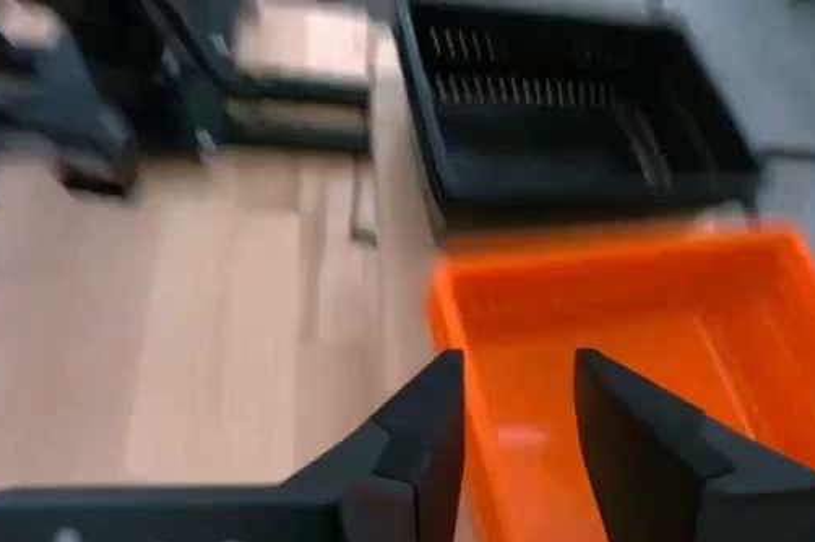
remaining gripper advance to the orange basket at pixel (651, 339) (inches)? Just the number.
5.8
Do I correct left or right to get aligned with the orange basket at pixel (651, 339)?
right
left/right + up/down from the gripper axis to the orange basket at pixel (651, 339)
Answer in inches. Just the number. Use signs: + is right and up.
(3.2, -2.5)
